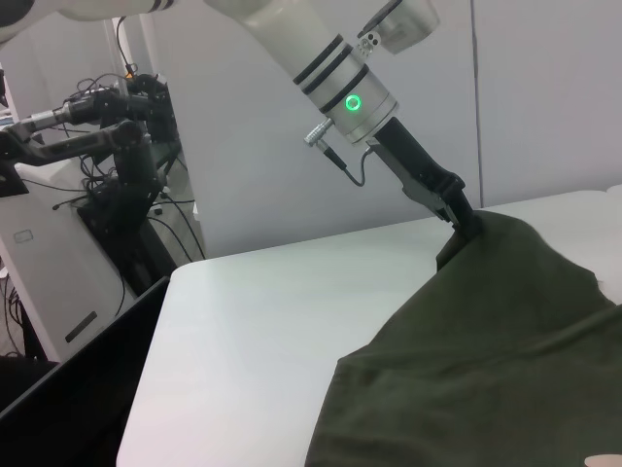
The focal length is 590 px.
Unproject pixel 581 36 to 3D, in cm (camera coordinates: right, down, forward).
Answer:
(34.6, -26.1, 77.6)

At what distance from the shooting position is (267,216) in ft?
2.732

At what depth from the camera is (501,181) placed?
0.840 m

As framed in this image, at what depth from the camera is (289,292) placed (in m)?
0.658

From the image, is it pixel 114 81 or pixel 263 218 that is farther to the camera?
pixel 114 81

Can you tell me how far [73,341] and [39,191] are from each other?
45.1 centimetres

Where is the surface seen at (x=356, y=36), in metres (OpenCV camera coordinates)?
(0.050, -0.253, 0.748)

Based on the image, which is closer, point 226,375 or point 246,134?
point 226,375

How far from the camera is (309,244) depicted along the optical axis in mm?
791

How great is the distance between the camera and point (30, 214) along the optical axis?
66.11 inches

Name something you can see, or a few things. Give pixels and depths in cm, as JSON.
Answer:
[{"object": "shirt", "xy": [486, 341], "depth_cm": 49.6}]

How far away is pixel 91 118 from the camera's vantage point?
60.28 inches

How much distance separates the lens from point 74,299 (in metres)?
1.764

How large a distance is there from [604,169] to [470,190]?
0.629 ft

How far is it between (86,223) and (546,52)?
1.428 m

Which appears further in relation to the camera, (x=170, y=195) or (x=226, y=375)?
(x=170, y=195)

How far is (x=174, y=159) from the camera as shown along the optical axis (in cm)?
194.9

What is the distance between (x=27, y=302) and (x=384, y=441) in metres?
1.548
